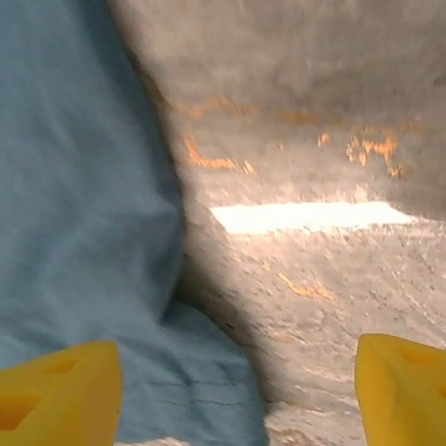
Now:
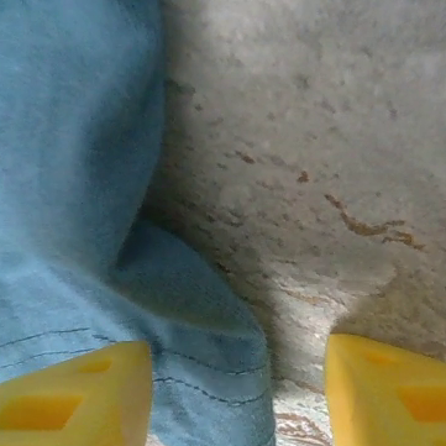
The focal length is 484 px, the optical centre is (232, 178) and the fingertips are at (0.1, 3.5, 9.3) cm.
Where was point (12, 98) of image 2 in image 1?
[102, 240]
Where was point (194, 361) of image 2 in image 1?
[211, 384]
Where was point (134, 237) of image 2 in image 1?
[169, 308]
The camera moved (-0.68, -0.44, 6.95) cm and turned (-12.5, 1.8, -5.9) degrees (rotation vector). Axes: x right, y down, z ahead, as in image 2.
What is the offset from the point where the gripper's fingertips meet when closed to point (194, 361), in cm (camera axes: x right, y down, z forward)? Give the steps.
In image 1: (211, 384)
Lens distortion: small
With the camera's turn undone = (211, 384) rotated by (12.5, -1.8, 5.9) degrees = (183, 265)
Shift in y = 265 − 361 = -96 px
Pixels from centre = 265 − 178 = 87 px
Depth = (focal length × move down − pixels from centre × move ahead) / shift = (484 × (-0.44) − 87 × 6.95) / (-96) = (-212.96 − 604.65) / (-96) = -817.61 / (-96) = 8.5 cm
Right of the camera = (x − centre x) × depth / focal length = (194 − 232) × 8.5 / 484 = -0.7 cm
Down from the camera = (y − centre y) × depth / focal length = (361 − 178) × 8.5 / 484 = 3.2 cm
Offset = (right, down, depth) − fingertips = (-0.7, 3.2, 8.5) − (0.1, 3.5, 9.3) = (-0.8, -0.3, -0.8) cm
Between the fingers? yes
